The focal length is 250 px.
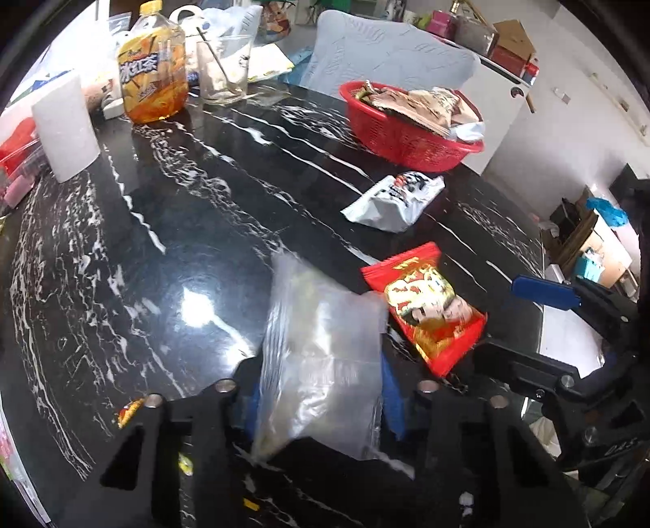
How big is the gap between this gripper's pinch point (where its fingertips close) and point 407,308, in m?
0.050

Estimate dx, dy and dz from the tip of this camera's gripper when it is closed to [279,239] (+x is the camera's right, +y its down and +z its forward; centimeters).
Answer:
(-3.0, -5.9, 3.5)

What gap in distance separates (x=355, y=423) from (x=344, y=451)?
0.65 inches

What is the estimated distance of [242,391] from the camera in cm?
7.7

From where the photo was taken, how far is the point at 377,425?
10.6 cm

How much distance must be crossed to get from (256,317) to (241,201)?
96 mm

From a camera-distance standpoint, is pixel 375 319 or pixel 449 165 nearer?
pixel 375 319

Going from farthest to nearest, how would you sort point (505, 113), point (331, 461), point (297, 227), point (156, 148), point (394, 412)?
1. point (505, 113)
2. point (156, 148)
3. point (297, 227)
4. point (331, 461)
5. point (394, 412)

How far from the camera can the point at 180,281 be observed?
13.6 centimetres

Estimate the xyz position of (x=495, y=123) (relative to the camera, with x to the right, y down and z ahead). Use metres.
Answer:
(1.010, -0.895, 1.012)

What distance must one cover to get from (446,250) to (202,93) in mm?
386

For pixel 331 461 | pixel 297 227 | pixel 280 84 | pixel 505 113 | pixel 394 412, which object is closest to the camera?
pixel 394 412

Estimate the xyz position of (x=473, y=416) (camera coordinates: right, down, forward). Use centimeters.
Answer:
(4.9, 4.7, 6.2)

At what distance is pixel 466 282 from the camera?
0.173m

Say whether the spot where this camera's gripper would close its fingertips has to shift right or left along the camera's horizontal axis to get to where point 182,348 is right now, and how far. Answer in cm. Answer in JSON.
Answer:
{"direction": "left", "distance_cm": 7.7}

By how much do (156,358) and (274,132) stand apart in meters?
0.251

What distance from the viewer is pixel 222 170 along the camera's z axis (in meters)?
0.197

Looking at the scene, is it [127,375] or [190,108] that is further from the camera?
[190,108]

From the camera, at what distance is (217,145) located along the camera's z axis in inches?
8.64

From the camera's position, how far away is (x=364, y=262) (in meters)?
0.166

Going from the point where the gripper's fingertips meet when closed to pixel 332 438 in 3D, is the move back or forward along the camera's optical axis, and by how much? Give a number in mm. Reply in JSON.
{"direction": "back", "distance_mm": 33}

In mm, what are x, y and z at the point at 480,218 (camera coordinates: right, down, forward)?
(168, -60, 226)

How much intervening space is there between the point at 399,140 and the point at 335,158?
6.6 centimetres

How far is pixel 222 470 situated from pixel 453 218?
25.0 centimetres

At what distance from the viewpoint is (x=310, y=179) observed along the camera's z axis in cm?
20.5

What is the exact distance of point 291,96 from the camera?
327mm

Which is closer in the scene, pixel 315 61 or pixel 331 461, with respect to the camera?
pixel 331 461
